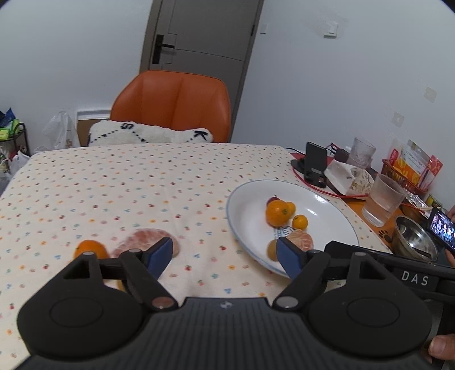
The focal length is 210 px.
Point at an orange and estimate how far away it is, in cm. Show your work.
Pixel: (277, 211)
Edges: (272, 201), (282, 225)
Apparent span = √((282 − 272)² + (225 − 201)²) = 26 px
Real span ≈ 3.9 cm
Distance from the camera = focal length × real span ÷ apparent span = 210 × 3.9 ÷ 26 = 31.5 cm
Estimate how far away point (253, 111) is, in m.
1.63
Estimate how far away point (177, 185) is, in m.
0.37
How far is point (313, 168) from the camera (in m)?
0.49
